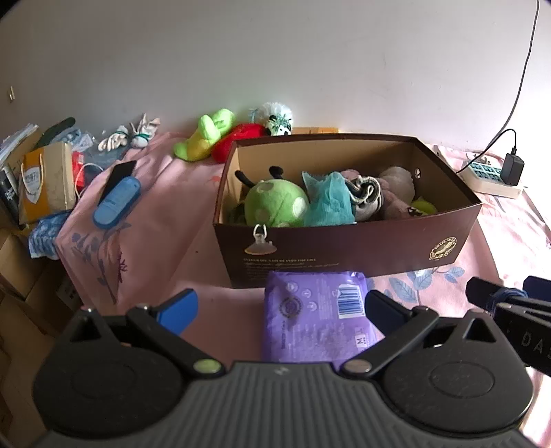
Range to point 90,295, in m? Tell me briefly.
I'd say 0.432m.
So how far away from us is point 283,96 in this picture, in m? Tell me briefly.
Close to 0.607m.
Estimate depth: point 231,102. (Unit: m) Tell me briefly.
It's about 0.635m away.
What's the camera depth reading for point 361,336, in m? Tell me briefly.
Somewhere near 0.196m.
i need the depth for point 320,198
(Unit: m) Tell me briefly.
Its depth is about 0.266m.
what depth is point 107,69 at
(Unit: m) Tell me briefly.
About 0.564m from the camera.
